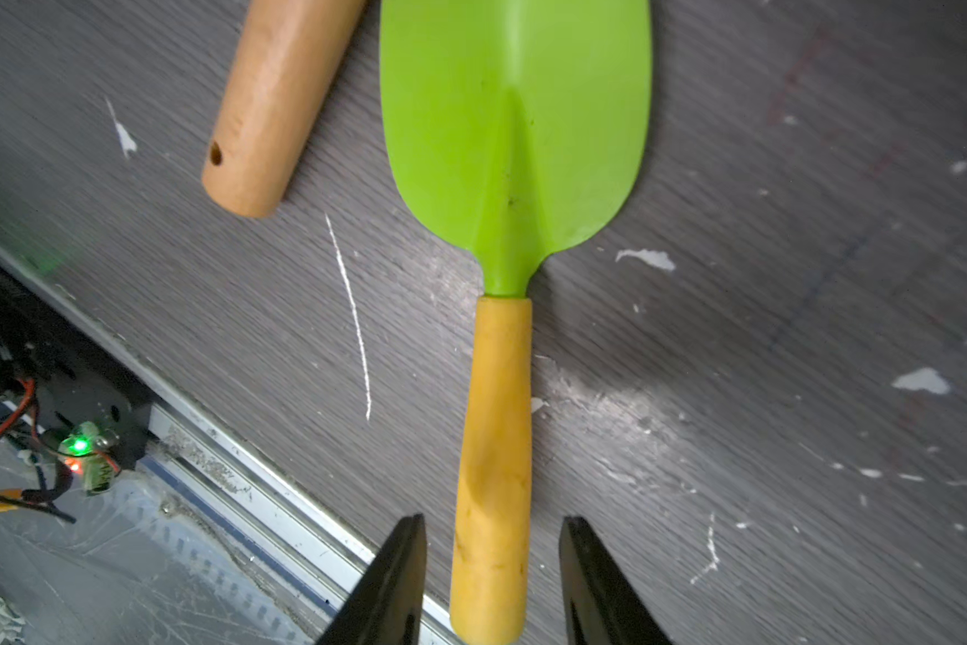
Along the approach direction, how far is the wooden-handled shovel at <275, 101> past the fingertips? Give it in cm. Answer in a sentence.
The remaining forward travel before the fingers are even with the wooden-handled shovel at <275, 101> is 5.6 cm.
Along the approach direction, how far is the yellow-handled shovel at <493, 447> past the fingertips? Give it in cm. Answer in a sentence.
The remaining forward travel before the fingers are even with the yellow-handled shovel at <493, 447> is 1.8 cm.
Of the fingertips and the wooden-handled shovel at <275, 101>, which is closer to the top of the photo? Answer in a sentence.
The wooden-handled shovel at <275, 101> is closer to the top edge than the fingertips.
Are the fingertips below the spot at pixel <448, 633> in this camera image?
No.
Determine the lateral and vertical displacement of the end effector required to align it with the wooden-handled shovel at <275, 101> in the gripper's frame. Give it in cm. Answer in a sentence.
In gripper coordinates, pointing the fingers straight at the wooden-handled shovel at <275, 101> calls for a shift of 6.4 cm left and 9.3 cm up.
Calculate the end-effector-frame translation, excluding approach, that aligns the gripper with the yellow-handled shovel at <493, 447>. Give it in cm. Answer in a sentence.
To point right at the yellow-handled shovel at <493, 447>, I need to shift 0.2 cm left and 1.0 cm up.
